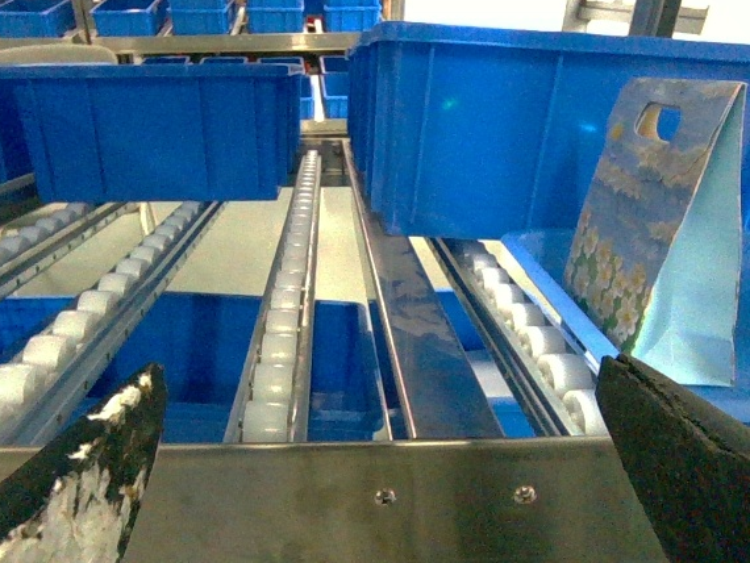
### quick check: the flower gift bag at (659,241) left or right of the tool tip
right

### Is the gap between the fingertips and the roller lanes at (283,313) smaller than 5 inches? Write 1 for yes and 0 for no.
0

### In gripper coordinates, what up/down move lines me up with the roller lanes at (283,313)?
6.2 inches down

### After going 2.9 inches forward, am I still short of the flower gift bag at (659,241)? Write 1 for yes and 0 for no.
1

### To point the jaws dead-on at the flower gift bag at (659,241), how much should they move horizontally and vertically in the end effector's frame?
6.0 inches right, then 2.3 inches down

